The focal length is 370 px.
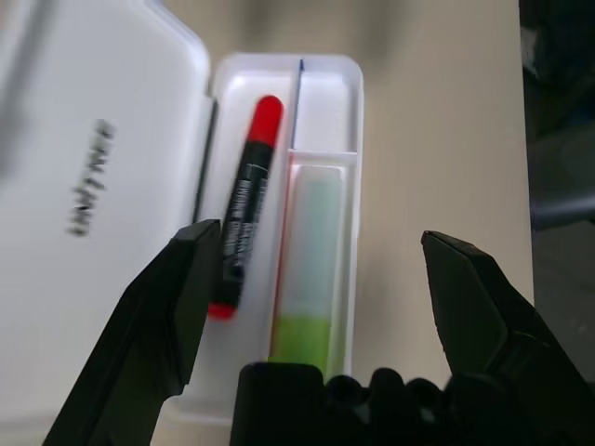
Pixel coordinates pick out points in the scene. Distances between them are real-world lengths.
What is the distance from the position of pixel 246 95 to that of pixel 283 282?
115 millimetres

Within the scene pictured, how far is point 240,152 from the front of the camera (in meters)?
0.209

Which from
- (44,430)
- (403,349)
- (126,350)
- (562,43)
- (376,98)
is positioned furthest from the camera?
(562,43)

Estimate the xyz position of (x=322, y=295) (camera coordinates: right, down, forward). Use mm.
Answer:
(12, 33, 177)

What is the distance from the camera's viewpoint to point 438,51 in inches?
8.75

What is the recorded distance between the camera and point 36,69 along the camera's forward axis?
14.4cm

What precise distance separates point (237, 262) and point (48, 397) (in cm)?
9.0

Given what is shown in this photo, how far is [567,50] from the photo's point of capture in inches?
38.16

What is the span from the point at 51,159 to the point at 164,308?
0.346 ft

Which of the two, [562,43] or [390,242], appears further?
[562,43]

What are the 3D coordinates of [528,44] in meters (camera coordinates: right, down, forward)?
(0.673, -0.527, 1.055)

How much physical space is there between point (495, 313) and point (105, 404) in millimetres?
78

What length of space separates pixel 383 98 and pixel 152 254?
0.156m

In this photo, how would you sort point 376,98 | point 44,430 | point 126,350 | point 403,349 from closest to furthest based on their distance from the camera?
point 126,350 < point 44,430 < point 403,349 < point 376,98

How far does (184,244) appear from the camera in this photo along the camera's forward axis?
9.9cm

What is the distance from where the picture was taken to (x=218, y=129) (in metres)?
0.214

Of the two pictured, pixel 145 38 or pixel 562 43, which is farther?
pixel 562 43

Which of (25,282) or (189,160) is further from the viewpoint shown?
(189,160)

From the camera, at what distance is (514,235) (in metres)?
0.188

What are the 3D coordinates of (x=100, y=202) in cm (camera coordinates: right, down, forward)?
(-8.6, -1.0, 16.1)

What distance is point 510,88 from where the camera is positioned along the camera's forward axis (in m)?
0.212

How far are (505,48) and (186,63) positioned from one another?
0.619ft

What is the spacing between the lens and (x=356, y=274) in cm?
18.9
